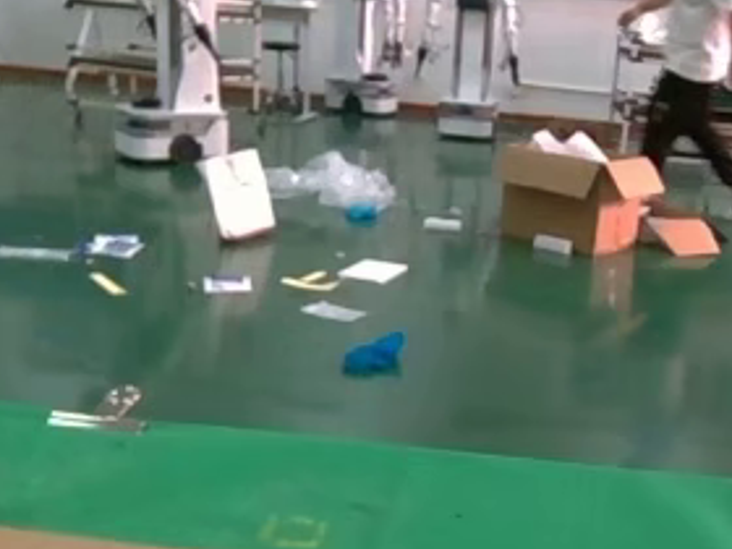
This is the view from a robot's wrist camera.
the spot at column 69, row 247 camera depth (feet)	13.5
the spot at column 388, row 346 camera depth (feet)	10.4
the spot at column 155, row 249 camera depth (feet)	13.6
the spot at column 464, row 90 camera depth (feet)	21.2
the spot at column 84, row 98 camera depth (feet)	22.6
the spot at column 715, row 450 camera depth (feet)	8.5
